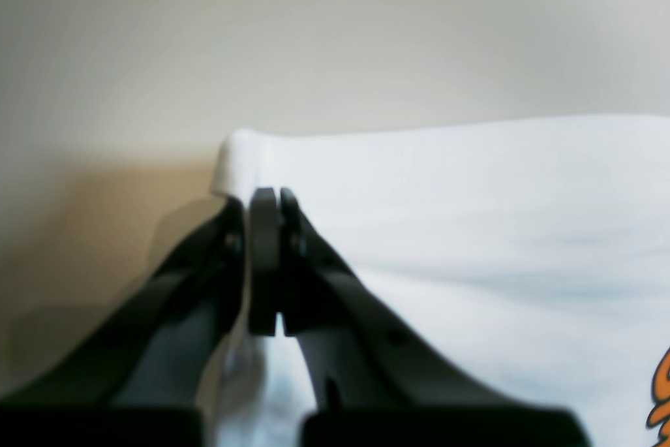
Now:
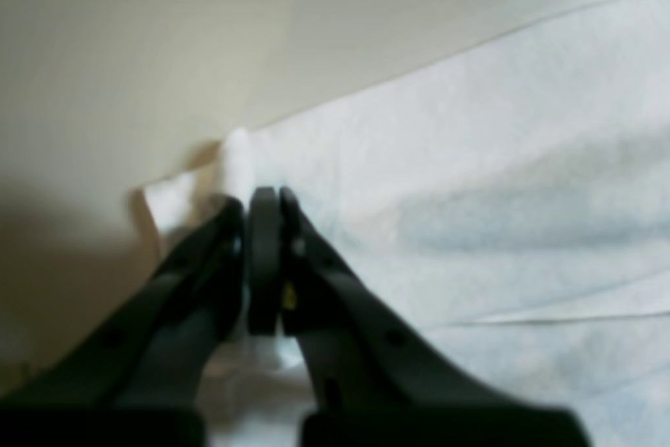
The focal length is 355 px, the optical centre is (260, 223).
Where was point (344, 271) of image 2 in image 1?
on the gripper
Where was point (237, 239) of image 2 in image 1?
on the gripper
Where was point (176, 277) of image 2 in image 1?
on the gripper
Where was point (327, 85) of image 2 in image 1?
hidden
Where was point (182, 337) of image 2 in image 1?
on the gripper
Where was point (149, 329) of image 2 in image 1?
on the gripper
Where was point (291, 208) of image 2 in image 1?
on the gripper
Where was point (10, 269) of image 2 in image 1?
out of view
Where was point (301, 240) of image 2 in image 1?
on the gripper
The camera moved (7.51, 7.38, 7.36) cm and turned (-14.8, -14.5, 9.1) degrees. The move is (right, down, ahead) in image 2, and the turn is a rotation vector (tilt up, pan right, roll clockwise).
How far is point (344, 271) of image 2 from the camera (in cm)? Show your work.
Match in image 1: it moves with the camera, so can't triangulate
Depth ~ 8.3 cm
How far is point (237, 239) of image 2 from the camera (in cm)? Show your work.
Match in image 1: it moves with the camera, so can't triangulate
Depth ~ 10.0 cm
